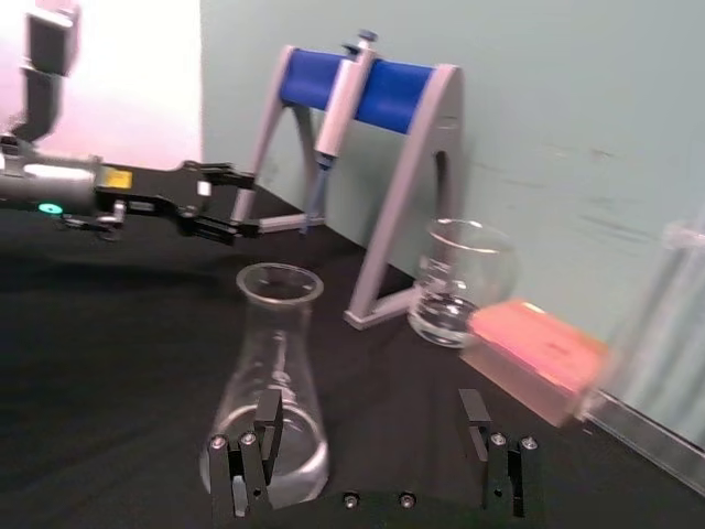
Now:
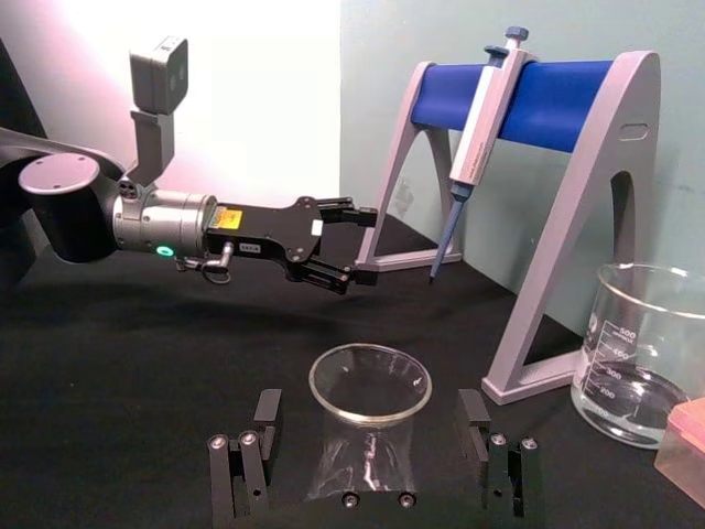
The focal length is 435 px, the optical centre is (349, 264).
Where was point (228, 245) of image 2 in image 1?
[120, 202]
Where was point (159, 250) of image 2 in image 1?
[43, 208]
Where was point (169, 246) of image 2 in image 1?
[56, 203]
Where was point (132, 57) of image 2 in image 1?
[30, 17]
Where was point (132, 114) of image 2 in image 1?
[23, 70]
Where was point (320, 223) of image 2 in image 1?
[205, 184]
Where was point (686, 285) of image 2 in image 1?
[482, 234]
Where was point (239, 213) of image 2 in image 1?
[128, 173]
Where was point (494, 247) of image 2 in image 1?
[350, 212]
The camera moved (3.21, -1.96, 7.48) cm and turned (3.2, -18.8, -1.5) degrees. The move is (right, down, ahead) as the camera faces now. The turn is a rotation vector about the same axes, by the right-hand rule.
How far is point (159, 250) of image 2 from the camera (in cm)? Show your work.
In image 1: (43, 208)
Lens distortion: small
Corrected for the turn = (43, 208) rotated by (-3.2, 18.8, 1.5) degrees = (224, 234)
Shift in x = 224 - 159 = 65 px
Pixels from centre = 224 - 349 = -125 px
Depth = (focal length * move right - pixels from centre * move ahead) / shift = (435 * 3.21 - (-125) * 7.48) / 65 = (1396.35 - (-935)) / 65 = 2331.35 / 65 = 35.9 cm
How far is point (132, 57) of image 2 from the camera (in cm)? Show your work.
In image 1: (30, 17)
Lens distortion: small
Corrected for the turn = (30, 17) rotated by (-3.2, 18.8, 1.5) degrees = (222, 77)
Shift in x = 222 - 132 = 90 px
Pixels from centre = 222 - 349 = -127 px
Depth = (focal length * move right - pixels from centre * move ahead) / shift = (435 * 3.21 - (-127) * 7.48) / 90 = (1396.35 - (-949.96)) / 90 = 2346.31 / 90 = 26.1 cm
